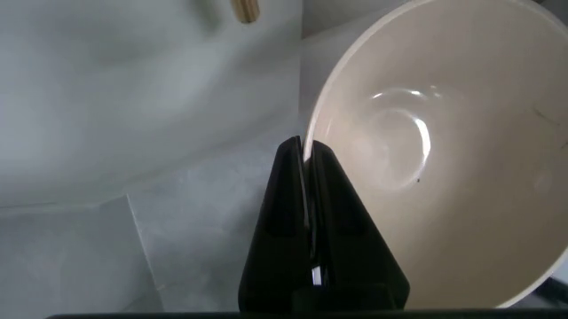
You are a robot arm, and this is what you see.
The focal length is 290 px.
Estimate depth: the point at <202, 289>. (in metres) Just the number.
0.694

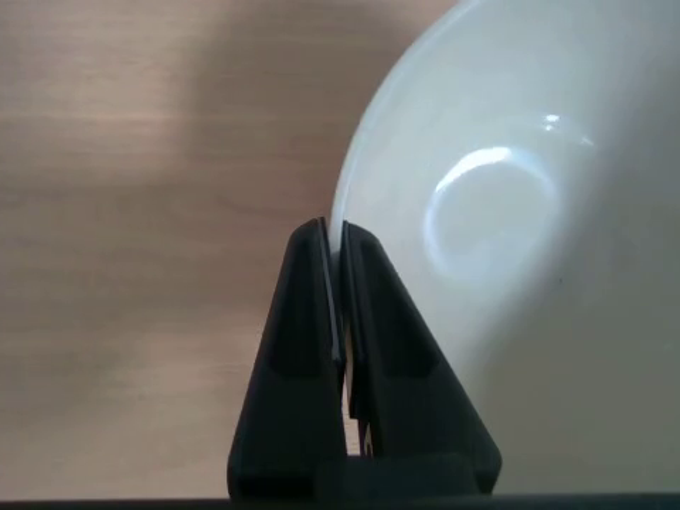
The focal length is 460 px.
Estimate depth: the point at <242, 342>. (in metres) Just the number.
0.178

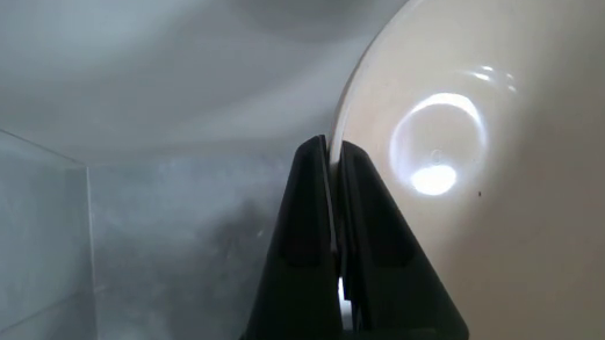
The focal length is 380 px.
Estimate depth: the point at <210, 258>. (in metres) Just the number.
0.785

